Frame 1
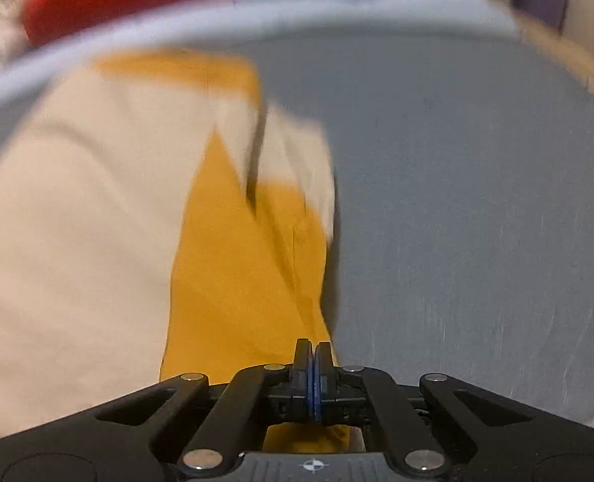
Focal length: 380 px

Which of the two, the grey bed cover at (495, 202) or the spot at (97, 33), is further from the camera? The spot at (97, 33)
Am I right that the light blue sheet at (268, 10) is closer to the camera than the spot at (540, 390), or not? No
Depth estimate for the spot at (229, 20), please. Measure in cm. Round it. Roughly 75 centimeters
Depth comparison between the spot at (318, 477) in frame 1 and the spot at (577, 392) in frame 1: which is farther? The spot at (577, 392) in frame 1
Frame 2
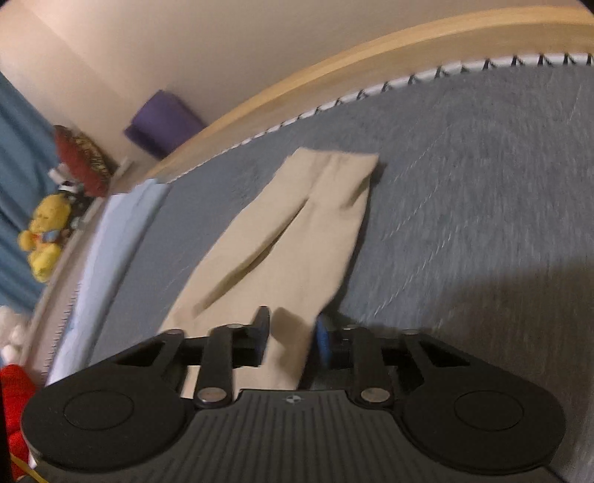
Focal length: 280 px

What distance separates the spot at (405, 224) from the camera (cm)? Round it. Roughly 15 centimeters
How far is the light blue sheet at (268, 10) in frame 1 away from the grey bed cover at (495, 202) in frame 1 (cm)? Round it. Roughly 75 centimeters
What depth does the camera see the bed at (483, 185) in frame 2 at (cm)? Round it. Roughly 13 centimeters
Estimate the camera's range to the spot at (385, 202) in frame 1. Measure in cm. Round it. Roughly 32 centimeters
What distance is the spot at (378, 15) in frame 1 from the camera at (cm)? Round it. Roughly 80 centimeters
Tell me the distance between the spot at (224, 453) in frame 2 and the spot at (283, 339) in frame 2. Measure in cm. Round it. Roughly 10 centimeters
